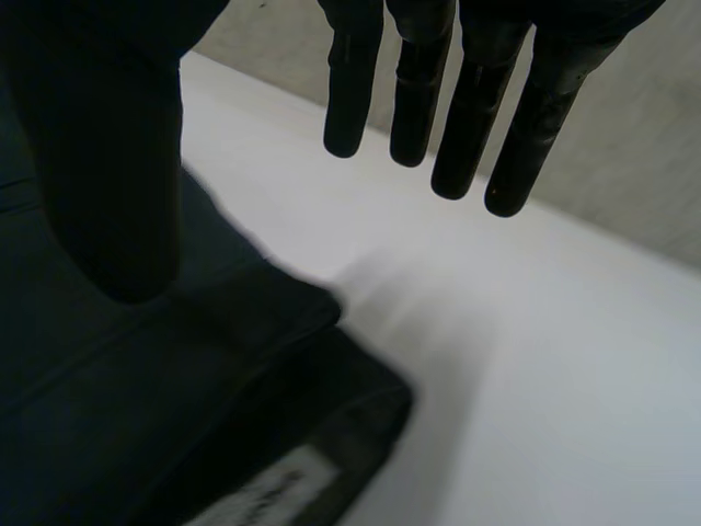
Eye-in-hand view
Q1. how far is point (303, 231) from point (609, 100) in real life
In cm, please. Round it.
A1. Approximately 39 centimeters.

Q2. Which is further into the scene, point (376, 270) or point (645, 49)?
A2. Point (645, 49).

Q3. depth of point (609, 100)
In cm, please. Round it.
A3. Approximately 46 centimeters.

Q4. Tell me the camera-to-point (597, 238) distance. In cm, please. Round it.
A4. Approximately 48 centimeters.

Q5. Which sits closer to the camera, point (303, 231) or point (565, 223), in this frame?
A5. Point (303, 231).

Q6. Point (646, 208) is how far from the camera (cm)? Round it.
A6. Approximately 48 centimeters.

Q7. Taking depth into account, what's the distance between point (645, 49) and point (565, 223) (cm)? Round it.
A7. Approximately 19 centimeters.

